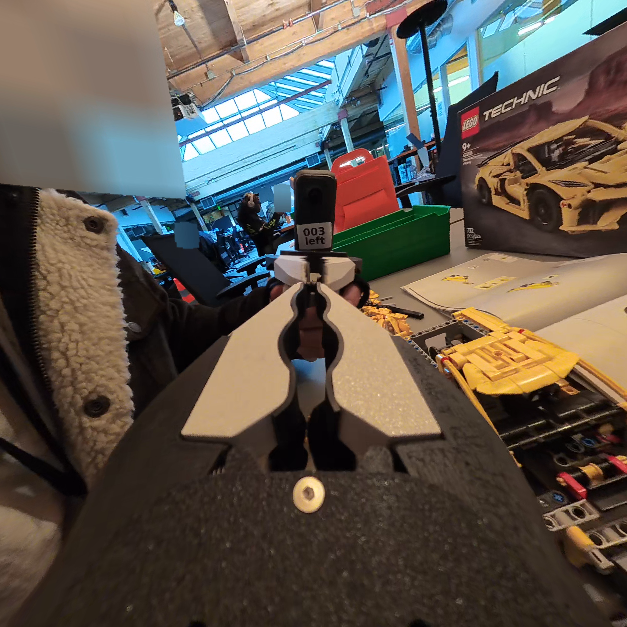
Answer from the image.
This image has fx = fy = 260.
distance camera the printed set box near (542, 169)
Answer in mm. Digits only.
397
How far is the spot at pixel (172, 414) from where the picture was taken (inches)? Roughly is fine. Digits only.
3
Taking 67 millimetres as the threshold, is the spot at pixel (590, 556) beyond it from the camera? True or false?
true
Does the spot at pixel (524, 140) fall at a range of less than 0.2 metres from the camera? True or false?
false
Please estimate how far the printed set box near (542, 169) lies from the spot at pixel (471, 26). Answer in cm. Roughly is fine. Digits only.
615
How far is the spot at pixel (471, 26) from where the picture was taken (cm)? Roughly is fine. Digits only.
418
